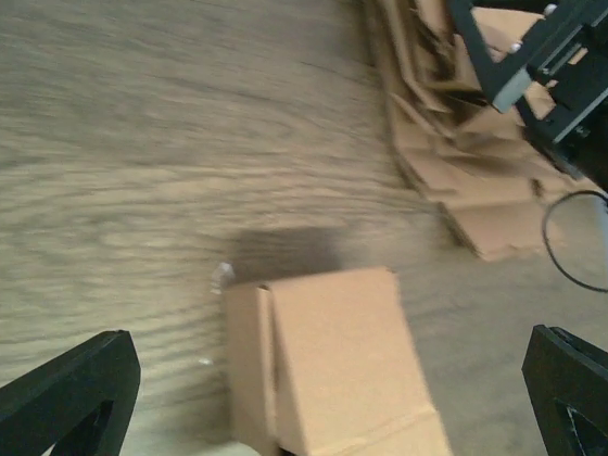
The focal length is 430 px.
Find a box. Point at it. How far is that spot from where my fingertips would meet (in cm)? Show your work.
Where the fingertips would meet: pixel (331, 354), depth ≈ 9.5 cm
Box: pixel (326, 375), depth ≈ 25.3 cm
Ahead = object depth - fingertip depth = 25.3 - 9.5 = 15.8 cm
Right of the fingertips ≈ -0.2 cm
Down from the fingertips ≈ 7.0 cm
Straight-line distance = sqrt(ahead^2 + right^2 + down^2) = sqrt(15.8^2 + (-0.2)^2 + 7.0^2) = 17.3 cm
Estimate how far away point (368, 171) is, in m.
0.41
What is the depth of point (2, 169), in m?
0.25
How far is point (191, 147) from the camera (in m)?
0.32
